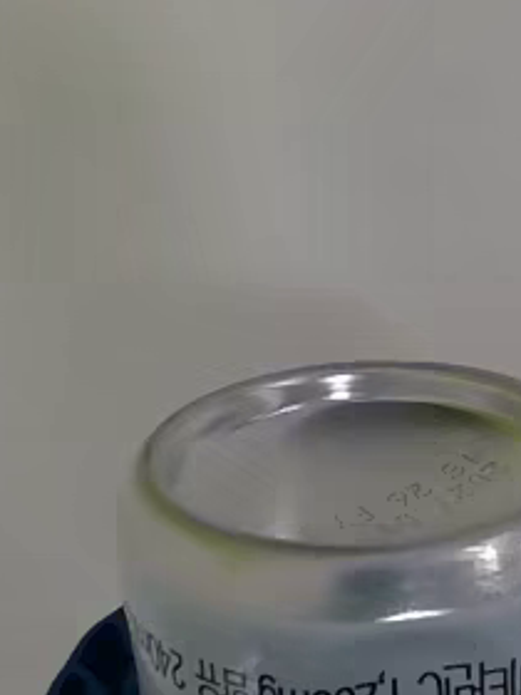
> Depth estimate for the spot at (169, 177), please.
A. 0.416 meters
B. 0.138 meters
C. 0.288 meters
D. 0.200 meters
D. 0.200 meters
> Measure how far the spot at (125, 358) and the spot at (465, 291) are from each other.
A. 0.151 meters
B. 0.070 meters
B. 0.070 meters
> How far back from the lens is the spot at (68, 107)?
A. 1.224 meters
B. 0.673 meters
C. 0.370 meters
D. 0.203 meters
D. 0.203 meters
> Estimate the distance between the camera and the spot at (413, 194).
A. 0.189 meters
B. 0.113 meters
C. 0.067 meters
A. 0.189 meters
> Need depth of the spot at (465, 291) from the camera.
A. 0.366 meters
B. 0.188 meters
C. 0.712 meters
D. 1.386 meters
B. 0.188 meters
> So how far away from us is the spot at (125, 358) in this picture?
A. 0.205 meters
B. 0.112 meters
C. 0.375 meters
D. 0.061 meters
A. 0.205 meters
> I'd like the distance from the camera to the spot at (410, 269).
A. 0.190 meters
B. 0.118 meters
C. 0.307 meters
A. 0.190 meters
> What's the distance to the spot at (11, 465) from the camera position?
A. 0.114 meters
B. 0.212 meters
B. 0.212 meters
